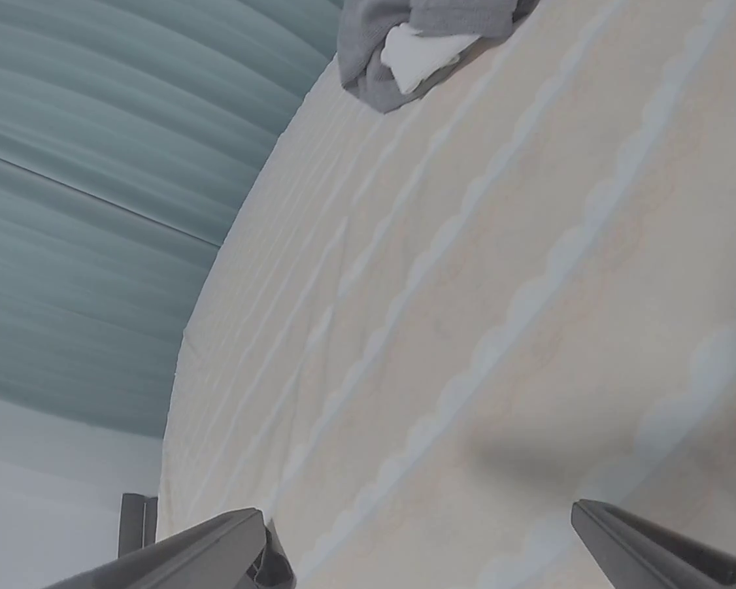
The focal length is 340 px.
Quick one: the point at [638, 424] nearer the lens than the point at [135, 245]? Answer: Yes.
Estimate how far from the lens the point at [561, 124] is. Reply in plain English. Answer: Close to 15.9 cm.
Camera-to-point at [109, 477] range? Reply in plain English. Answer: Maybe 177.7 cm.
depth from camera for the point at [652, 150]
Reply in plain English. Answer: It's about 11.2 cm away.
